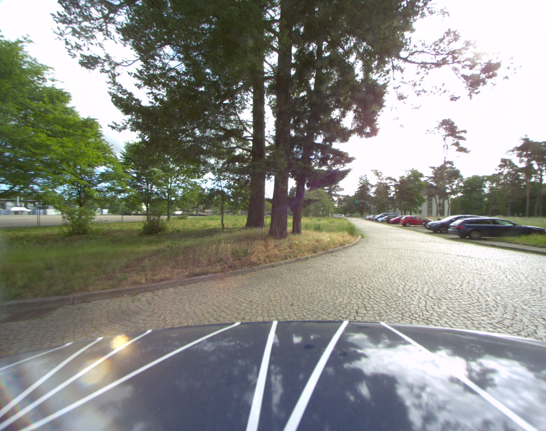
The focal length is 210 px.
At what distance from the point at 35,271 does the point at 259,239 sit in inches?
251

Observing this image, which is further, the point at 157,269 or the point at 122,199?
the point at 122,199

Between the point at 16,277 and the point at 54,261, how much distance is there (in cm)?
213

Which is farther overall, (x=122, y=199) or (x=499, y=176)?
(x=499, y=176)

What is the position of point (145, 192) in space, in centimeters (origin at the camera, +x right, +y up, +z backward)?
(-1431, 258, -2374)

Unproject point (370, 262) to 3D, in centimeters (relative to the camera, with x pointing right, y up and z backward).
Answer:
(354, -169, -751)

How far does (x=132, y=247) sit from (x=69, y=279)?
399 centimetres

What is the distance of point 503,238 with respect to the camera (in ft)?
42.4

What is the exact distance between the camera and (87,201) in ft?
62.7

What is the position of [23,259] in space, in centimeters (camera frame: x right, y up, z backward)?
(-692, -123, -590)

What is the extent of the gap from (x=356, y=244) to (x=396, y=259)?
378 centimetres

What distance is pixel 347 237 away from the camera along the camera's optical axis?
12.9m

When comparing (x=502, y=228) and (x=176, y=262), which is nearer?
(x=176, y=262)

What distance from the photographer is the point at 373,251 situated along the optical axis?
9.72 metres

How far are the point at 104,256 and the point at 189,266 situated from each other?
114 inches

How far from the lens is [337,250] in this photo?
949 cm

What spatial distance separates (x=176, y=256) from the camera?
6.71m

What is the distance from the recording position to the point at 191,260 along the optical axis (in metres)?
6.33

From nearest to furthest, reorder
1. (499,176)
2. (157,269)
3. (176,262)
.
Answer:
(157,269), (176,262), (499,176)

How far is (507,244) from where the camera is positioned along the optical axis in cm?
1174

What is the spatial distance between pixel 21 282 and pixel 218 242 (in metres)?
5.28

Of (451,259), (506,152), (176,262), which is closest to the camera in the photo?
(176,262)

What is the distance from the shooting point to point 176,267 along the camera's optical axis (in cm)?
578
